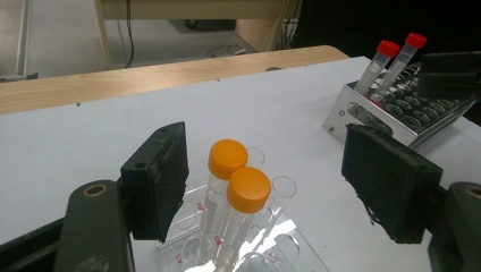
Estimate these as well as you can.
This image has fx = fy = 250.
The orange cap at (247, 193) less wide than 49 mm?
Yes.
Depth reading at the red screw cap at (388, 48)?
274 mm or so.
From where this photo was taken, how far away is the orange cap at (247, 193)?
The orange cap at (247, 193) sits about 115 mm away.
